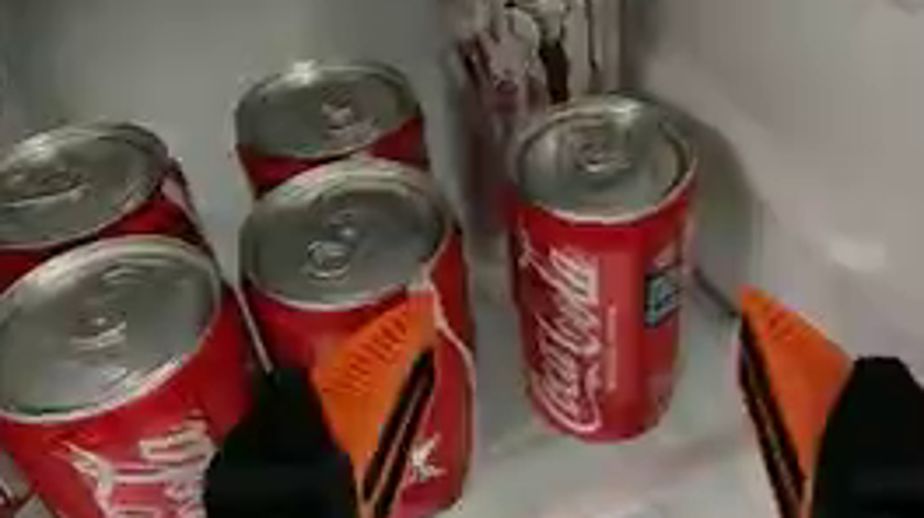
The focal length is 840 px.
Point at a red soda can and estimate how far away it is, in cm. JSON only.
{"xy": [603, 162], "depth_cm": 23.1}
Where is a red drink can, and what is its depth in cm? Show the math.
Position in the image: (309, 117)
Endpoints: (239, 134), (419, 107)
Span in pixels = sqrt((419 - 239)^2 + (134 - 107)^2) = 182 px
Real span ≈ 5.2 cm
Distance = focal length * real span / span in pixels = 840 * 5.2 / 182 = 24.0 cm
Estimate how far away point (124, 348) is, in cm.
18.0
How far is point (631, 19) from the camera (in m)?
0.309
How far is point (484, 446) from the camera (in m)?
0.275
